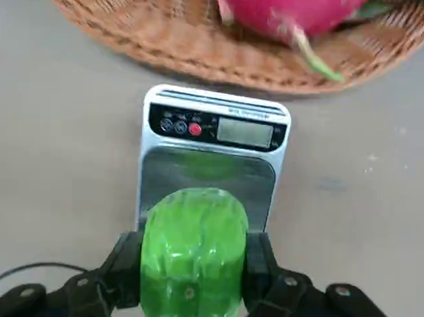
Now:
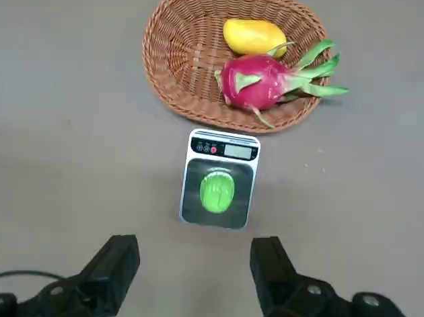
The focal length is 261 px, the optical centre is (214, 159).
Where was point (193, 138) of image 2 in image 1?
[153, 106]
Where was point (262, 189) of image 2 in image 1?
[286, 200]
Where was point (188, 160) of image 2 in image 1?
[144, 147]
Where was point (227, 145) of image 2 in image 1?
[222, 119]
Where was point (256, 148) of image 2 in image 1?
[283, 126]
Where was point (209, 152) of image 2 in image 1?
[187, 133]
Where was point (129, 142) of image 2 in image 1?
[27, 112]
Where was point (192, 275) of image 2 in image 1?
out of view
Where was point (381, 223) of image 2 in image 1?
out of view
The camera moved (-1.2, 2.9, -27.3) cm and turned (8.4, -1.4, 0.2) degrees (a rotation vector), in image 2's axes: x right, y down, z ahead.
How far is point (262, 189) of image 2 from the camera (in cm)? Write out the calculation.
In image 1: (286, 200)
Lens distortion: small
Without the rotation = (286, 200) rotated by (-8.4, 1.4, -0.2) degrees = (296, 241)
Disparity in y = 241 − 189 = 52 px
Pixels from centre = 241 − 159 = 82 px
Depth = (focal length × move down − pixels from centre × move ahead) / disparity = (261 × 2.9 − 82 × (-27.3)) / 52 = (756.9 − (-2238.6)) / 52 = 2995.5 / 52 = 57.6 cm
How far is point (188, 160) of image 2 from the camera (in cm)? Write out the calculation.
In image 1: (144, 147)
Lens distortion: small
Without the rotation = (144, 147) rotated by (-8.4, 1.4, -0.2) degrees = (151, 186)
Disparity in x = 151 − 188 = -37 px
Pixels from centre = 151 − 214 = -63 px
Depth = (focal length × move right − pixels from centre × move ahead) / disparity = (261 × (-1.2) − (-63) × (-27.3)) / (-37) = (-313.2 − 1719.9) / (-37) = -2033.1 / (-37) = 54.9 cm
